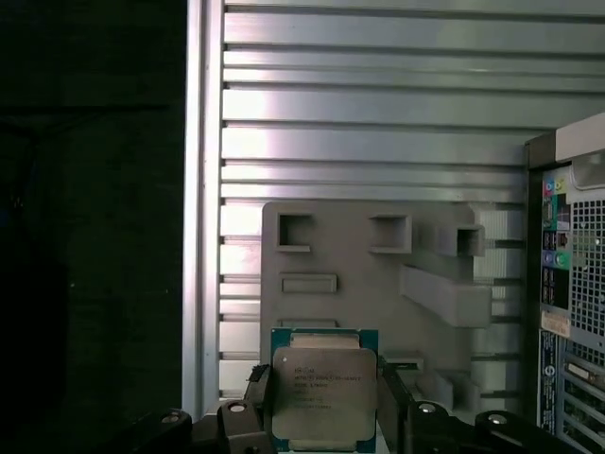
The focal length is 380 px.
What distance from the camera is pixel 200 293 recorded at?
0.384m

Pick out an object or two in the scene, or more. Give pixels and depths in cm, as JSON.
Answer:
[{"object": "grey plastic fixture", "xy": [368, 284], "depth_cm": 37.8}, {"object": "cpu", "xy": [323, 388], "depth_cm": 15.2}]

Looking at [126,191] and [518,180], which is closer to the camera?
[518,180]

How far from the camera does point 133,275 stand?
1.185m

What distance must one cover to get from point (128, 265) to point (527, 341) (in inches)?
44.25

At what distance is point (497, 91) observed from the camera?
38.5cm

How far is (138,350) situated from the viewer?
1.188 metres

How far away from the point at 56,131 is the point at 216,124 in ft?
3.362

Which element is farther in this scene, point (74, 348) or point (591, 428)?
point (74, 348)

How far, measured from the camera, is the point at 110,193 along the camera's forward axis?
1.183 m

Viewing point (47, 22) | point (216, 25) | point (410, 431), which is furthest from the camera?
point (47, 22)

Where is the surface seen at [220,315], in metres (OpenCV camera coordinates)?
(-0.083, 0.085, 0.384)

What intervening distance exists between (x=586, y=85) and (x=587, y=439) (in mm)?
347

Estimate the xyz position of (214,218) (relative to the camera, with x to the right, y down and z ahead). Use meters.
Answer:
(-0.089, -0.014, 0.382)

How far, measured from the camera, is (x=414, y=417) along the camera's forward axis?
4.27 inches

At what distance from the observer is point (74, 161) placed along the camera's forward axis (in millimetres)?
1182

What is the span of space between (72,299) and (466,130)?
4.096 feet

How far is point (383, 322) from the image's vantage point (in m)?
0.379
